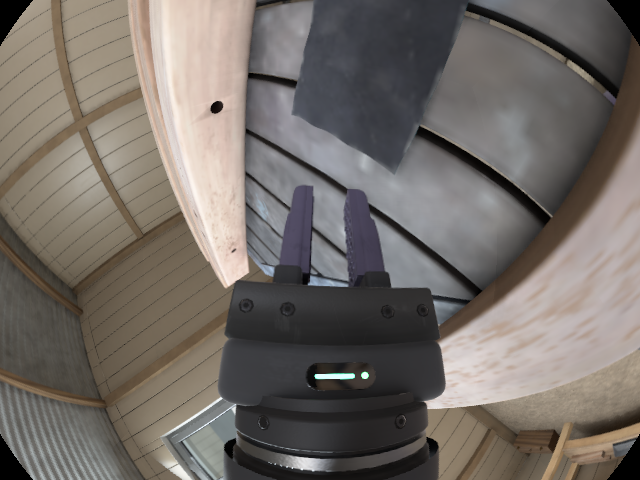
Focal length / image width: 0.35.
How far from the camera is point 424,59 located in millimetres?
70

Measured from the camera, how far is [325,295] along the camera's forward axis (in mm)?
70

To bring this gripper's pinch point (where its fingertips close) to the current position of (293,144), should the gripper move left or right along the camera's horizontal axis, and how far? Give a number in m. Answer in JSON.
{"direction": "left", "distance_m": 0.027}

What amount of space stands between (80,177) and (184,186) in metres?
2.200

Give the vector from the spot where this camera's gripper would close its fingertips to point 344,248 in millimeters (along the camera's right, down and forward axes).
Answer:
(17, 32, 72)

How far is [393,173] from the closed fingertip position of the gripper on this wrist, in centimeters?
3.9

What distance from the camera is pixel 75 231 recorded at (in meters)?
1.301

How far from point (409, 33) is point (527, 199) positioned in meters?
0.097

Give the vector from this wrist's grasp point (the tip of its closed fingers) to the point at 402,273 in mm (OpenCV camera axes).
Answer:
(56, 49, 32)

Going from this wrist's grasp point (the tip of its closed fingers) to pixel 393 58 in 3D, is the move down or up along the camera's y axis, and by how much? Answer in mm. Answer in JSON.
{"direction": "up", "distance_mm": 62}

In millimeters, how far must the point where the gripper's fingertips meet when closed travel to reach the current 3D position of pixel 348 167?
33

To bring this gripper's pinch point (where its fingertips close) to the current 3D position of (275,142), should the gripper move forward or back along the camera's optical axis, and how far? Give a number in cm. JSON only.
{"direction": "forward", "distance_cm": 6.2}

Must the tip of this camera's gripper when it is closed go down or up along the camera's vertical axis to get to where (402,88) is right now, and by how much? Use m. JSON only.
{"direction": "up", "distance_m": 0.049}

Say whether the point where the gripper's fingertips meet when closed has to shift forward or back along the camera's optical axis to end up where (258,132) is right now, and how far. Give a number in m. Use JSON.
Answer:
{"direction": "forward", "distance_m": 0.074}

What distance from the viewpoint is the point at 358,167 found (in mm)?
139

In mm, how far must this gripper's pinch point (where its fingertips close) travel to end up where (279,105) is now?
97

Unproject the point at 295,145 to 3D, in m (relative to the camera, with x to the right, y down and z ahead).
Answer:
(-0.020, -0.077, 0.173)

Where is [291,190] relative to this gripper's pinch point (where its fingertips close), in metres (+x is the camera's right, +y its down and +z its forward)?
(-0.033, -0.024, 0.087)

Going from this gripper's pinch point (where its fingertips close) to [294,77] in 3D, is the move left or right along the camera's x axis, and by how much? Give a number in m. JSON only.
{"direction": "left", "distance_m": 0.023}

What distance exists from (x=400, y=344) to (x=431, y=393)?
0.063 feet
